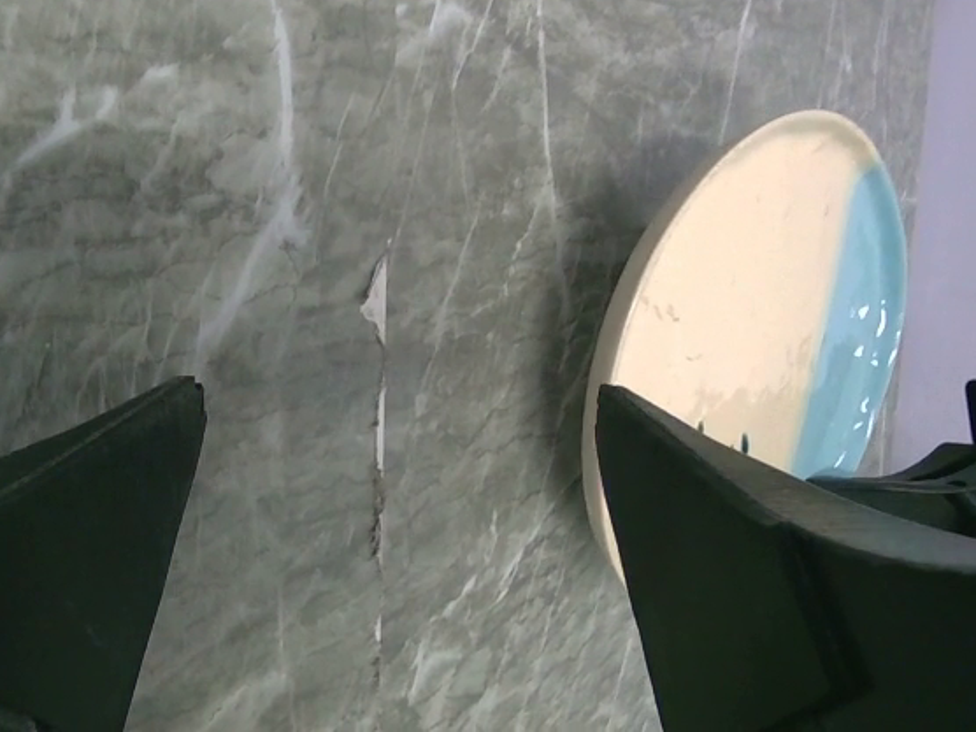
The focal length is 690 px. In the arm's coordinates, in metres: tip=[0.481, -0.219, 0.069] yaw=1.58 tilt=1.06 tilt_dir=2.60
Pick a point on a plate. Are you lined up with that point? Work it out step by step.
Plate: at (753, 320)
Spot straight below the gripper: (277, 373)
Offset right in the picture ≈ 0.208 m
Offset up in the picture ≈ 0.012 m
Picture right, in the arm's axes = (cos(yaw), sin(yaw)) = (cos(1.58), sin(1.58)) = (-0.009, 1.000)
Picture up, in the arm's axes = (-sin(yaw), cos(yaw)) = (-1.000, -0.009)
Move = offset right × picture right + offset up × picture up = 0.208 × (-0.009, 1.000) + 0.012 × (-1.000, -0.009) = (-0.014, 0.208) m
Goal = tip + move = (0.481, -0.219) + (-0.014, 0.208) = (0.467, -0.011) m
Distance to move = √((-0.014)² + 0.208²) = 0.208 m
Lined up (within 0.02 m)? 0.208 ≥ 0.02, so no
